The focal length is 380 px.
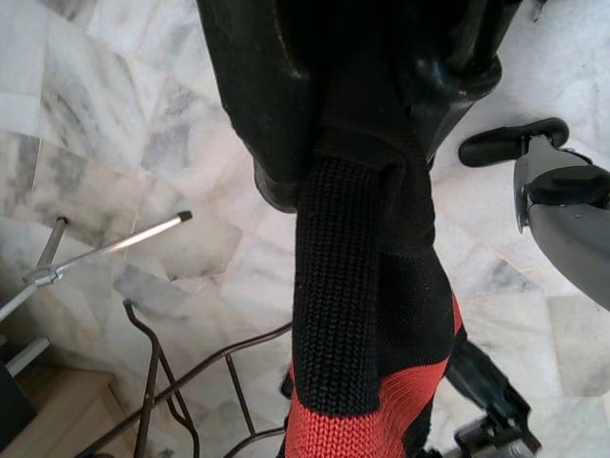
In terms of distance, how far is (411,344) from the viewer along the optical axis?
91 mm

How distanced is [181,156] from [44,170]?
0.452 metres

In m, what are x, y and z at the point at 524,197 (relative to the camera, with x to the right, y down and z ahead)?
(0.257, -0.046, 0.439)

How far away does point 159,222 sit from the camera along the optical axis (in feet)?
3.157

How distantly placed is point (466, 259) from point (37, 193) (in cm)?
118.7

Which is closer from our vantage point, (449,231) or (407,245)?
(407,245)

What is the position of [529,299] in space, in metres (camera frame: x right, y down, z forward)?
(0.500, 0.136, 0.838)

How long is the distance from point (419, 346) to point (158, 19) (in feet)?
3.018

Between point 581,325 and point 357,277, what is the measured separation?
3.266 feet

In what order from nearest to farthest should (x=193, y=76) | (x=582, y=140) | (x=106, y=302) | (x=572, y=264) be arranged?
(x=572, y=264) < (x=582, y=140) < (x=193, y=76) < (x=106, y=302)

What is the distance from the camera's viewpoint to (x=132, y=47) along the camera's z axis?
33.07 inches

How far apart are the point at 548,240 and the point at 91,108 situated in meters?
1.007

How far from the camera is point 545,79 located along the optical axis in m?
0.667

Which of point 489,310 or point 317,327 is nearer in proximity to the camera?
point 317,327

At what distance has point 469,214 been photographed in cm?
79.2

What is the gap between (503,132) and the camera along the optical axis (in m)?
0.695

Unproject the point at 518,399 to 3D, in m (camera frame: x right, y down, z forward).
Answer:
(0.232, 0.175, 0.408)

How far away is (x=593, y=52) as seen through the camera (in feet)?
2.085

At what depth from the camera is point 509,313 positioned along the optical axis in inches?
33.98

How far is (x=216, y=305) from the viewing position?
112.7 centimetres

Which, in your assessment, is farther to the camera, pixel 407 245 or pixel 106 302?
pixel 106 302

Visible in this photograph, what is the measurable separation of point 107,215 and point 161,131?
33.2 centimetres

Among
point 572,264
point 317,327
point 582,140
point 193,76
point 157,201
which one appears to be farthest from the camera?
point 157,201
